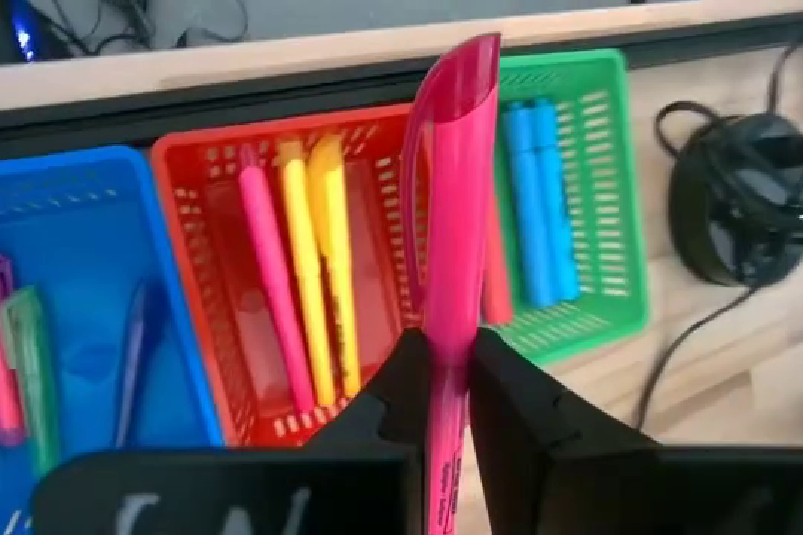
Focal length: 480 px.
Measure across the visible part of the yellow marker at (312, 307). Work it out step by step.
True span ≈ 12.8 cm
Edge pixels: (288, 139), (326, 404)
Apparent span = √((326 − 288)² + (404 − 139)²) = 268 px
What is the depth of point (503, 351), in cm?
9.2
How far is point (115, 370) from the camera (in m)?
0.222
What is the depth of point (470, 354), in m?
0.095
